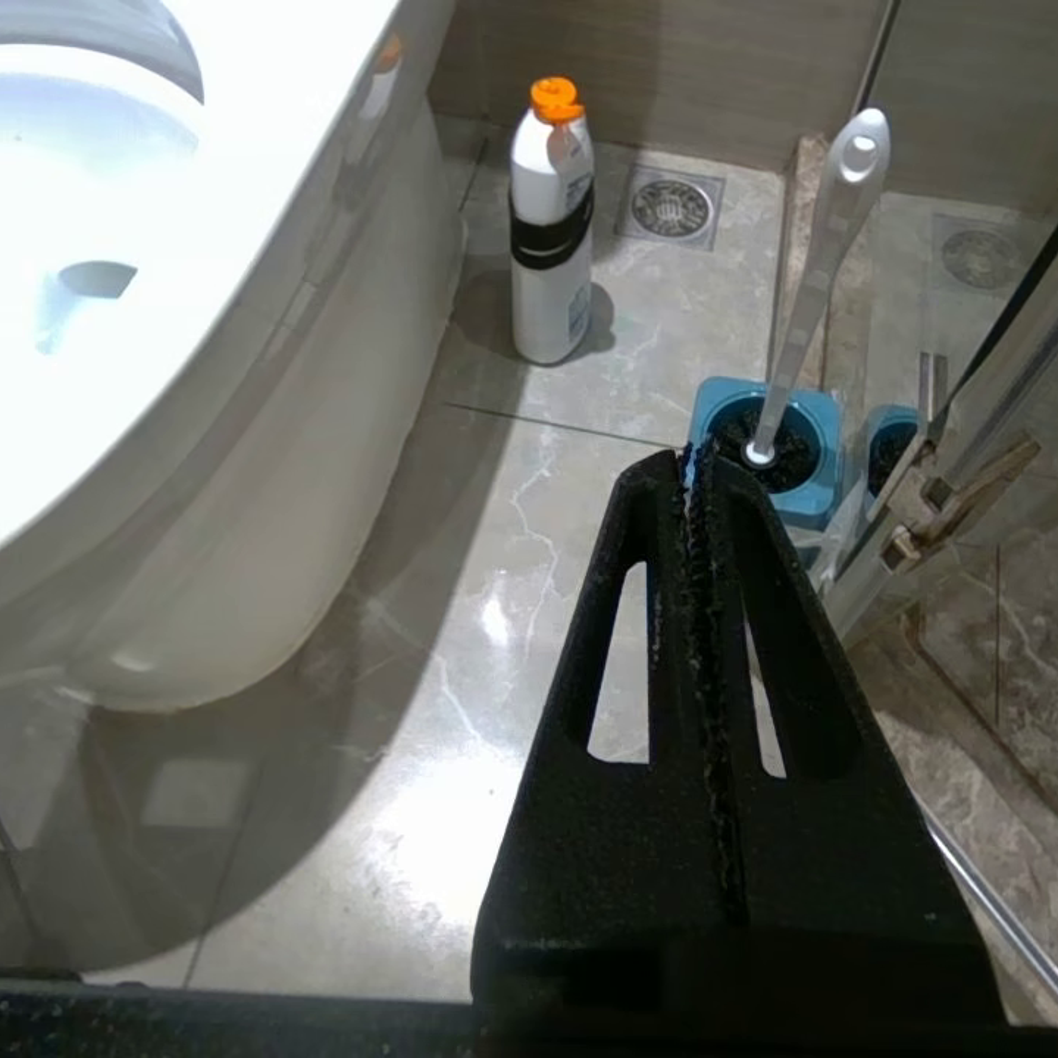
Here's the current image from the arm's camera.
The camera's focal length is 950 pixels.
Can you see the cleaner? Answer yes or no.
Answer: Yes
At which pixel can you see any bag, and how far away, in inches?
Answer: Bag not found
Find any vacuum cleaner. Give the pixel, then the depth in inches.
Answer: Not in view
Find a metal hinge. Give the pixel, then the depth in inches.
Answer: column 947, row 498, 17.5 inches
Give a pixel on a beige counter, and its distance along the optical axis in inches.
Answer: Not in frame
